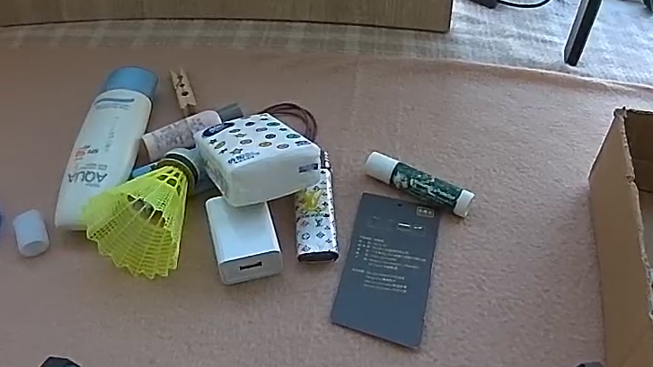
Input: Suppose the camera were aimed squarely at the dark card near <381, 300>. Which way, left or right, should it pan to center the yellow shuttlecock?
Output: Left
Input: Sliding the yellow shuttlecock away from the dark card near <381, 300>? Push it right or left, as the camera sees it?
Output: Left
